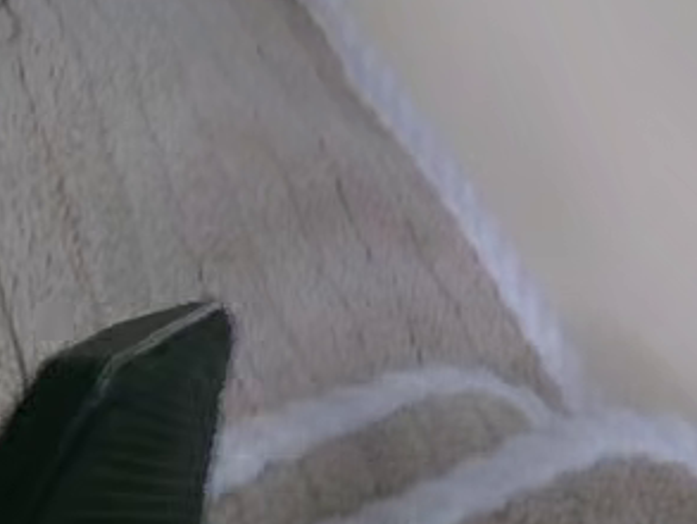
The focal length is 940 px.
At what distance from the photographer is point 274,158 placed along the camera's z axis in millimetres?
219

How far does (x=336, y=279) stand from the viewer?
0.650 feet

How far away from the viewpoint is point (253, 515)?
0.512 feet

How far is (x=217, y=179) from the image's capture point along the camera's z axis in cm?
21.1

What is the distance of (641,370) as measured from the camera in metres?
0.196

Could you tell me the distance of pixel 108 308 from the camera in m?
0.184

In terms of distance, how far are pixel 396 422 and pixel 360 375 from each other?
0.013 meters

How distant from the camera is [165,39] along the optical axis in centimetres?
24.3

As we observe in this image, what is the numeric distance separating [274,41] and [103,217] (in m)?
0.079

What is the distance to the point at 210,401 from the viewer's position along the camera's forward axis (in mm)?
98

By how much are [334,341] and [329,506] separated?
0.123 feet

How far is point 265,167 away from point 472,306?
5.7cm

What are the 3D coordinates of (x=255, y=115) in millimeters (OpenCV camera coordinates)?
(-21, -35, 228)

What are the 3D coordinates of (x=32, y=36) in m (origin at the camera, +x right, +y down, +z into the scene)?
(-0.073, -0.053, 0.232)

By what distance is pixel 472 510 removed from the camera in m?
0.161

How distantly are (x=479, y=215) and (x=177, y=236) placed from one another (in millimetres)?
69

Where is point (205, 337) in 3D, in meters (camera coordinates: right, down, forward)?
(-0.014, 0.008, 0.097)
